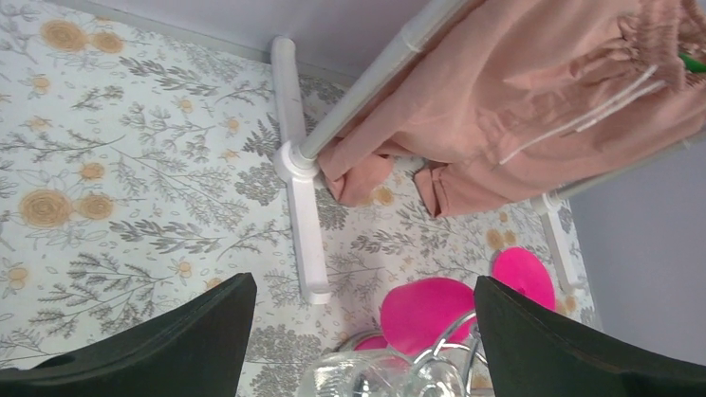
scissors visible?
No
My fingers vs the white rail stand @ [298, 204]: how far apart, left to right? Answer in a sentence.
The left-right offset of the white rail stand @ [298, 204] with respect to the end effector is 90 millimeters to the left.
